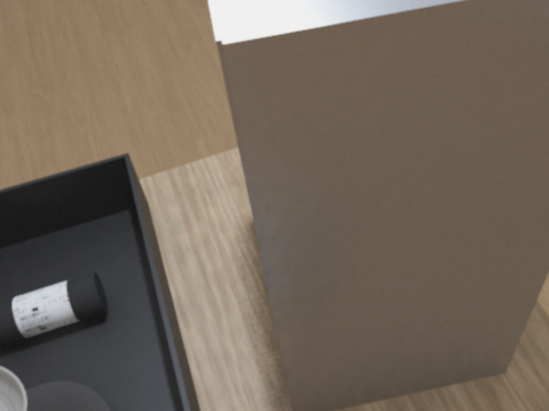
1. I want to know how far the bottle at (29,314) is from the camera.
Approx. 35.0 inches.
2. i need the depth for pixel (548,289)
Approx. 66.7 inches.
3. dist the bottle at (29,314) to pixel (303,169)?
Approx. 23.2 inches.
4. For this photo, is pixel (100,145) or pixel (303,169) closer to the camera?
Pixel (303,169).
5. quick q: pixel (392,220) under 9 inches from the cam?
No.
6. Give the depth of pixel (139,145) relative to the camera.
Approx. 87.0 inches.
